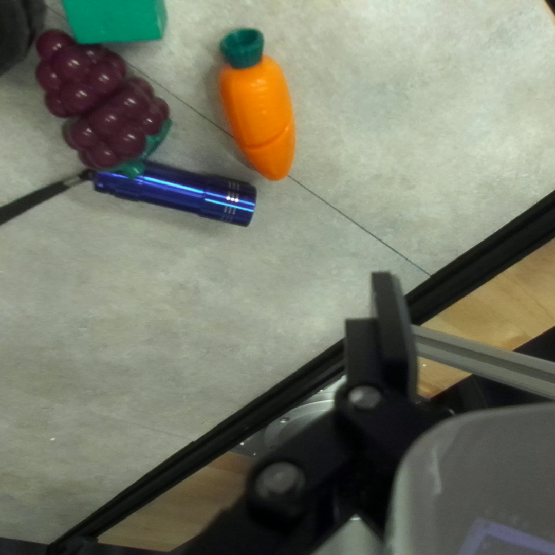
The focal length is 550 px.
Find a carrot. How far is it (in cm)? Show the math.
Location: (260, 109)
Endpoints: (223, 113), (290, 96)
Span in pixels = √((290 - 223)² + (113 - 96)²) = 69 px
Real span ≈ 3.4 cm
Distance = focal length · real span / span in pixels = 550 · 3.4 / 69 = 27.1 cm
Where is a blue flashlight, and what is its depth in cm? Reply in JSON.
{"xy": [176, 192], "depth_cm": 31.1}
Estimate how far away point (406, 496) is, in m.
0.074
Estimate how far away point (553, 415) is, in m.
0.081
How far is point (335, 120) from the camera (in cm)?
31.4
